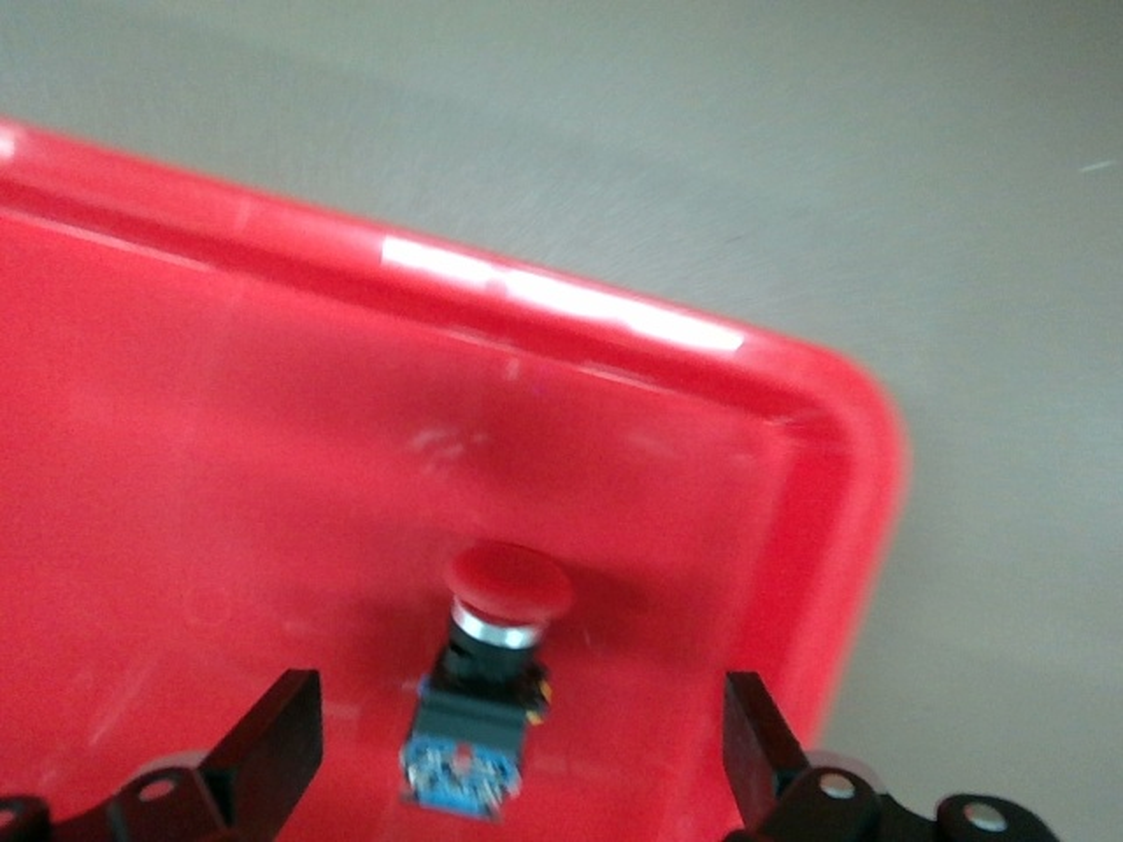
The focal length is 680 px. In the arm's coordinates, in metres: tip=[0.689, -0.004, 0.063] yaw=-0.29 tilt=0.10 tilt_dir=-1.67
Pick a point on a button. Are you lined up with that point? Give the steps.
Button: at (486, 674)
Where the gripper would land: (530, 606)
Offset right in the image: about -0.013 m
Offset up in the image: about -0.019 m
Image right, in the arm's axes = (cos(yaw), sin(yaw)) = (cos(-0.29), sin(-0.29)) = (0.958, -0.286)
Image up, in the arm's axes = (-sin(yaw), cos(yaw)) = (0.286, 0.958)
Move = offset right * image right + offset up * image up = -0.013 * (0.958, -0.286) + (-0.019) * (0.286, 0.958) = (-0.018, -0.014) m
Goal = tip + move = (0.689, -0.004) + (-0.018, -0.014) = (0.671, -0.018) m
Distance to move = sqrt((-0.018)^2 + (-0.014)^2) = 0.023 m
Lined up (within 0.02 m)? 0.023 >= 0.02, so no
